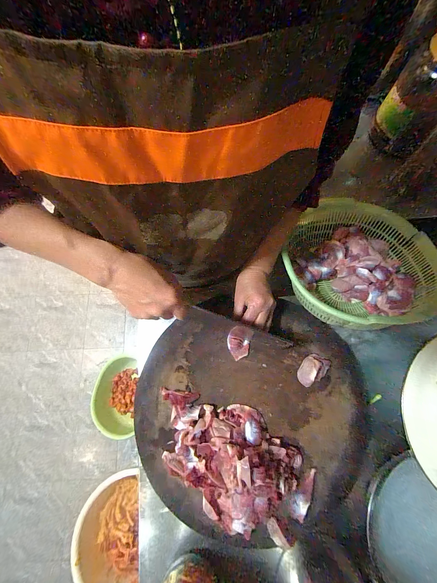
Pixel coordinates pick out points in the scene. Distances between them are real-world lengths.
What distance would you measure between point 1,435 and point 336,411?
1.54 metres

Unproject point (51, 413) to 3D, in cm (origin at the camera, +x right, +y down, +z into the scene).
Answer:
(-83.6, 61.2, 115.4)

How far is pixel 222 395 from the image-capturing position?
15.99 inches

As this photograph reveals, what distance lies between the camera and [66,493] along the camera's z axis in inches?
41.05

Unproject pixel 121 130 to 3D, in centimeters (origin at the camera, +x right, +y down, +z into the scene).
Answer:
(-6.8, -11.2, 16.0)

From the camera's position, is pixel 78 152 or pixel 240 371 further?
pixel 240 371

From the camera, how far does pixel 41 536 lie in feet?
3.31

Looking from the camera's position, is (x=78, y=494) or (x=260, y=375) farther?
(x=78, y=494)

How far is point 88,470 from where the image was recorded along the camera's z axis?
1090 mm

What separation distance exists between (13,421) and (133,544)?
834 millimetres

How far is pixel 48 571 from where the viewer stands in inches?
37.70

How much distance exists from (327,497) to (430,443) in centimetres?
17.2

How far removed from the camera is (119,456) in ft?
3.57

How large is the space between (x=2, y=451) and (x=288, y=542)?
1.42 m

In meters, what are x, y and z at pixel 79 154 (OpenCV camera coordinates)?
(-0.102, -0.100, 0.168)

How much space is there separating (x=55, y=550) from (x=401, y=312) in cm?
158.8

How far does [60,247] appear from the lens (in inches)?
10.52

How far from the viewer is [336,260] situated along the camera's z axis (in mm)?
474

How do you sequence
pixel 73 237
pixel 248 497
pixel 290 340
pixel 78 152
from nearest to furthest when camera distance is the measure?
pixel 78 152 < pixel 73 237 < pixel 248 497 < pixel 290 340

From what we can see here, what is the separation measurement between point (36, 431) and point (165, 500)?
1.18m

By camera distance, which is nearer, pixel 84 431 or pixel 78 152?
pixel 78 152

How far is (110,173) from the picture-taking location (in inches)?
7.32

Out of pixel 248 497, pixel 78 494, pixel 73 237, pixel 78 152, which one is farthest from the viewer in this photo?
pixel 78 494
